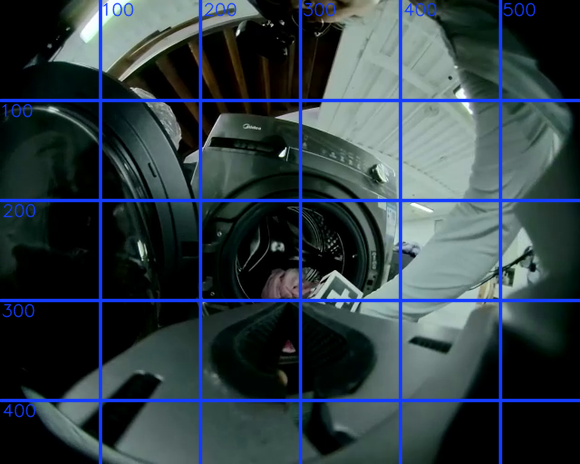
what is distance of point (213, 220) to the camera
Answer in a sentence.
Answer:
I'd say 264 mm.
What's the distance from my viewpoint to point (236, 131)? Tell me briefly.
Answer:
Depth: 279 mm.
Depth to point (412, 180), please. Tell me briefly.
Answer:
Approximately 2663 mm.
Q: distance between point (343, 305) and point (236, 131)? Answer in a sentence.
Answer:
It's about 422 mm.
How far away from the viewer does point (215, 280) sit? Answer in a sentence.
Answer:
The camera is 269 mm from point (215, 280).
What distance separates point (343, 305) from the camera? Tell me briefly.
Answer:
180 mm or so.
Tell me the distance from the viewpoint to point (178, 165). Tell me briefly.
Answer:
Looks like 158 mm.
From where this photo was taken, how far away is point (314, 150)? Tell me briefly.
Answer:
About 304 mm.
